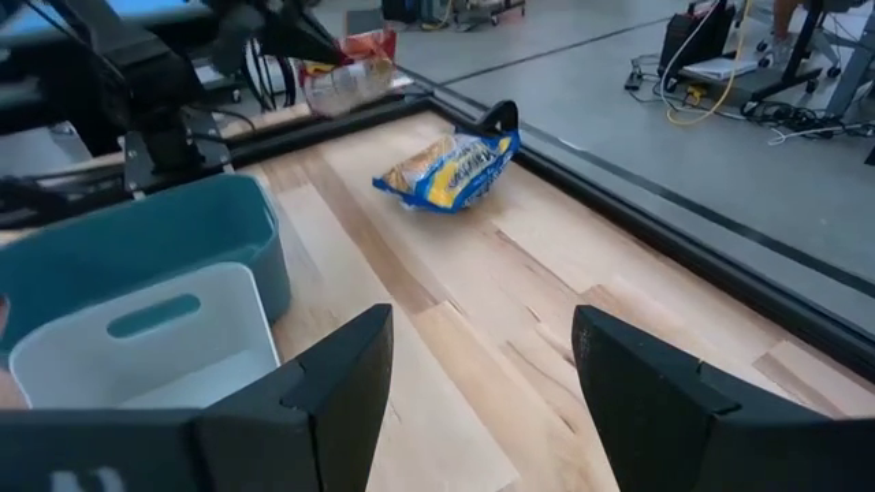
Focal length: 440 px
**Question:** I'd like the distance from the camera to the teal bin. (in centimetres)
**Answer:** 43.5 cm

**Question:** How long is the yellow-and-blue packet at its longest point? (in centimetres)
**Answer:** 15.3 cm

